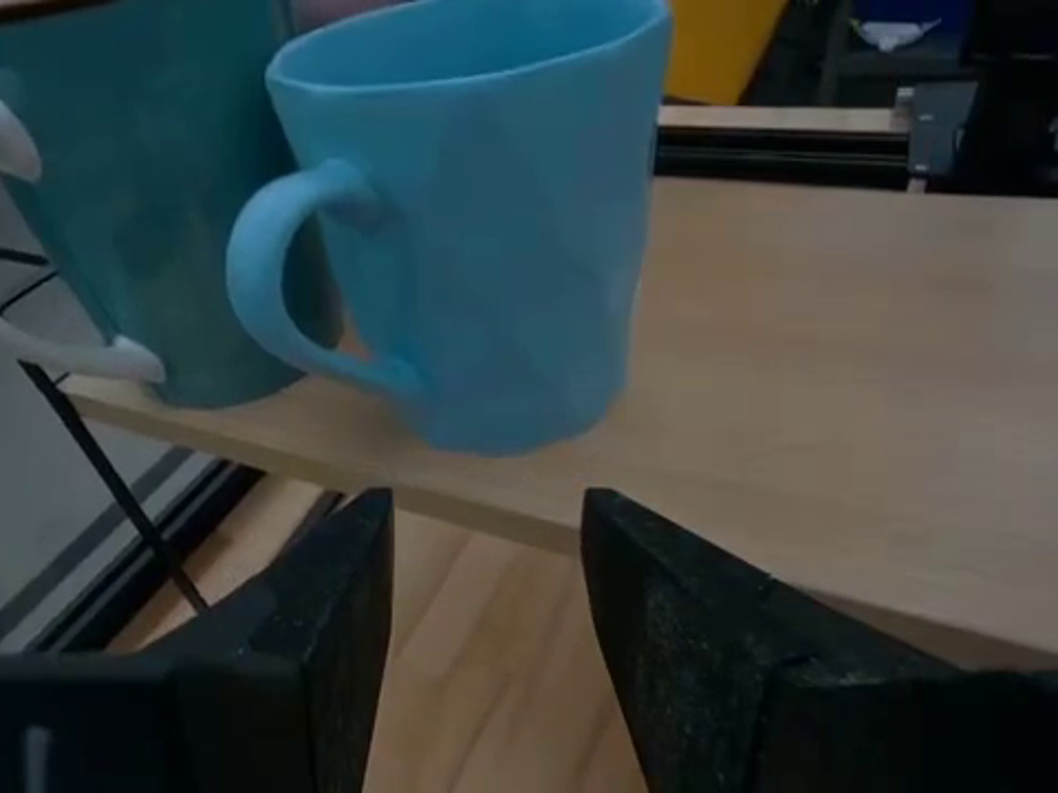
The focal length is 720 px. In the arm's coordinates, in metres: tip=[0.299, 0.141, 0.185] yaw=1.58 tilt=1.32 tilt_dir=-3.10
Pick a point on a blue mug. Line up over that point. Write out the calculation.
Blue mug: pixel (474, 221)
Where the gripper would land: (523, 695)
Error right in the picture ~ 0.002 m
Error up in the picture ~ 0.059 m
Picture right, in the arm's axes = (cos(yaw), sin(yaw)) = (cos(1.58), sin(1.58)) = (-0.009, 1.000)
Picture up, in the arm's axes = (-sin(yaw), cos(yaw)) = (-1.000, -0.009)
Move = error right * picture right + error up * picture up = 0.002 * (-0.009, 1.000) + 0.059 * (-1.000, -0.009) = (-0.059, 0.001) m
Target = tip + move = (0.299, 0.141) + (-0.059, 0.001) = (0.240, 0.142) m
Length of the move = sqrt((-0.059)**2 + 0.001**2) = 0.059 m
Already lined up (within 0.02 m)? 0.059 >= 0.02, so no
